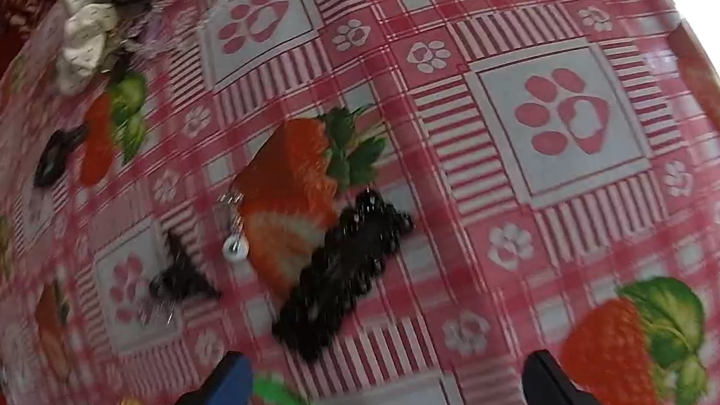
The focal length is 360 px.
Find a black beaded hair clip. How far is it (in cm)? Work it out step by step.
Position in the image: (341, 271)
Edge pixels: (312, 255), (365, 294)
Span in the image = sqrt((365 - 312)^2 + (294 - 255)^2) = 66 px
Physical span: about 2.8 cm
Distance = focal length * physical span / span in the image = 360 * 2.8 / 66 = 15.3 cm
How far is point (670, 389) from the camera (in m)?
0.132
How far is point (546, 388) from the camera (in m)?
0.090
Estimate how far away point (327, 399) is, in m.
0.160
